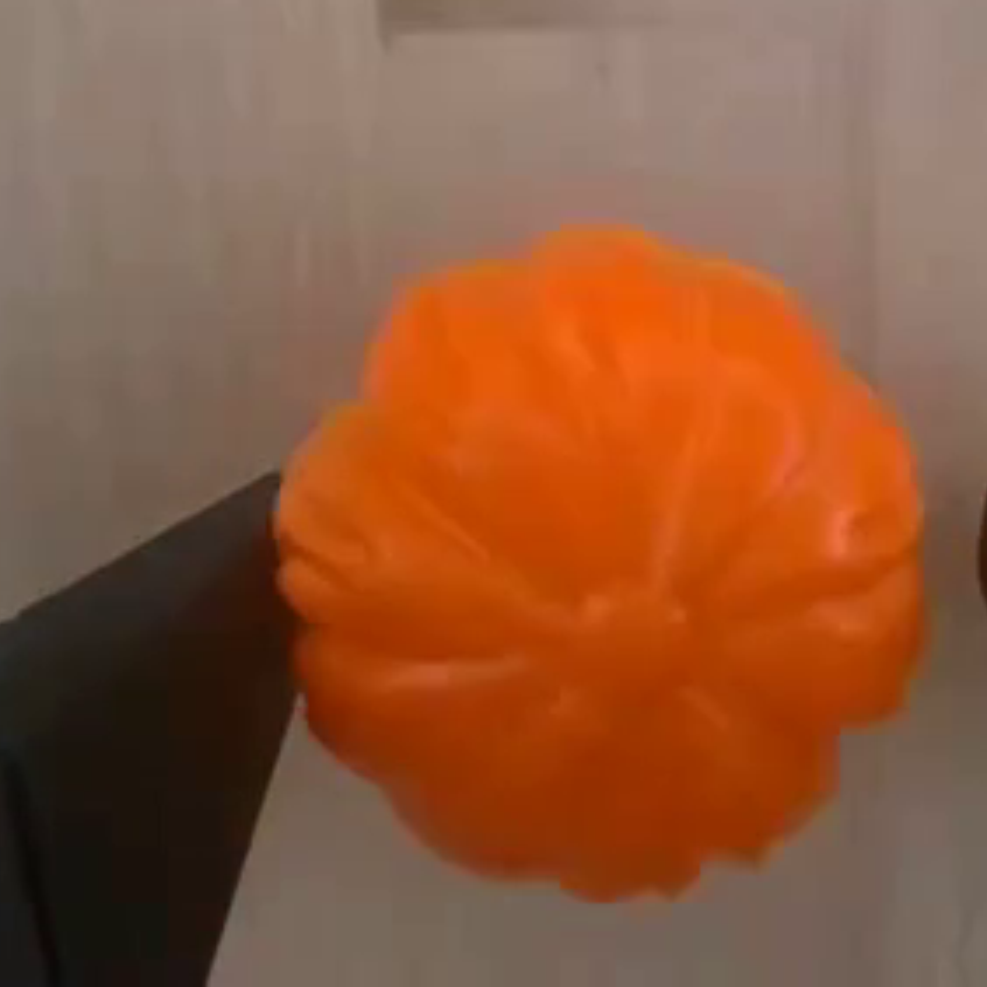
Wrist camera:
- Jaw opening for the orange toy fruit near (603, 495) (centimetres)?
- I'd say 4.7 centimetres.
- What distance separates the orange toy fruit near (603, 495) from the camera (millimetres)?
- Approximately 81 millimetres.
